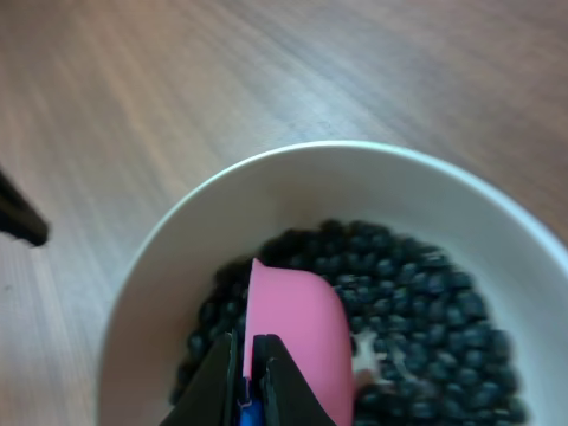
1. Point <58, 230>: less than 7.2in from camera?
no
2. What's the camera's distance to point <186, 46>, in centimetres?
34.1cm
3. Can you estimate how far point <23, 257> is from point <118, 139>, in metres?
0.142m
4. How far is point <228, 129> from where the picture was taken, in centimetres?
29.3cm
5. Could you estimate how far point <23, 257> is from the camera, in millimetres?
334mm
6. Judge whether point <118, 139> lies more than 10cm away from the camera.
yes
